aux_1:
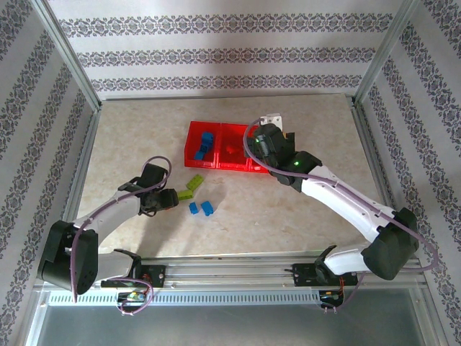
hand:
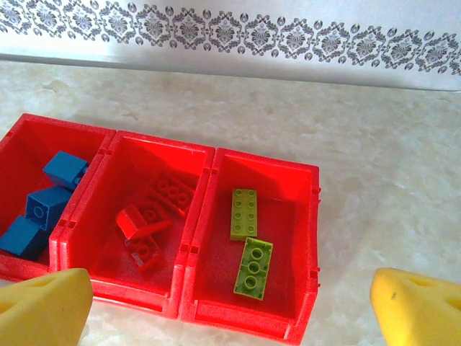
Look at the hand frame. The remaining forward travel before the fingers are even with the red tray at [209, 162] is twenty-two centimetres.
